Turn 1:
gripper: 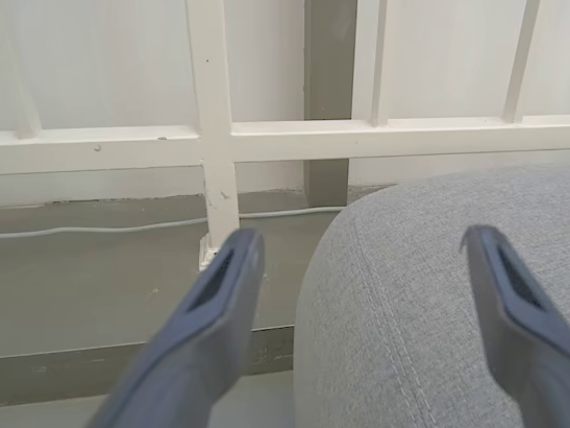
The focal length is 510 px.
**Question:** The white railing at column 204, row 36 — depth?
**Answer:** The camera depth at the white railing at column 204, row 36 is 55.2cm.

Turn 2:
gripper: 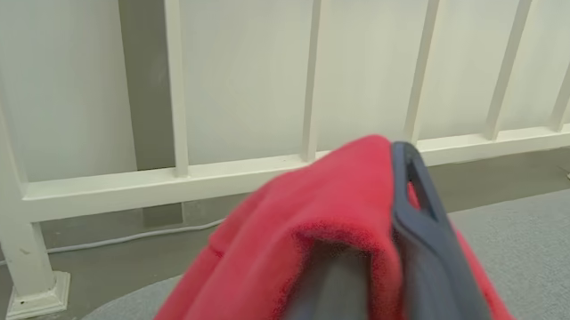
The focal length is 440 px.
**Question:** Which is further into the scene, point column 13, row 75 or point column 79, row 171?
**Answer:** Of point column 13, row 75 and point column 79, row 171, the one farther from the camera is point column 79, row 171.

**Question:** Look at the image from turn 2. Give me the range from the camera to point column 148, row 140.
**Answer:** The range from the camera to point column 148, row 140 is 83.7cm.

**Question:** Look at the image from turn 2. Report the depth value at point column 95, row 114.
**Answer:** The z-distance from the camera to point column 95, row 114 is 84.2cm.

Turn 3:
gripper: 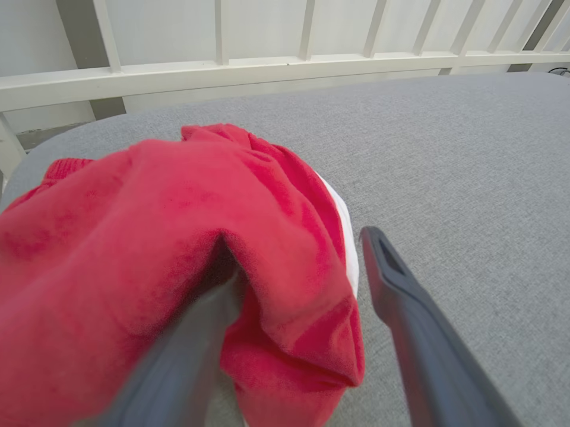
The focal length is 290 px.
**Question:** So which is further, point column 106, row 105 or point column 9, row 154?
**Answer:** Seen from the camera, of point column 106, row 105 and point column 9, row 154 the further one is point column 106, row 105.

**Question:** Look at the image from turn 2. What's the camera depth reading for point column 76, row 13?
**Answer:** In camera coordinates, point column 76, row 13 has a depth of 73.7cm.

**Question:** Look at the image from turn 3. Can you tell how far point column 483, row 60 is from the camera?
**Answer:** The estimated depth of point column 483, row 60 from the camera is 91.9cm.

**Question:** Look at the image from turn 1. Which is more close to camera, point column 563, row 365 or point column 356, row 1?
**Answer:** Out of point column 563, row 365 and point column 356, row 1, closest to the camera is point column 563, row 365.

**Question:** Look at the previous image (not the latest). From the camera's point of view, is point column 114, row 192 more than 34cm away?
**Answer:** yes

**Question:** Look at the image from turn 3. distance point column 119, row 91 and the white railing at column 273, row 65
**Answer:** The distance from point column 119, row 91 to the white railing at column 273, row 65 is 29.8cm.

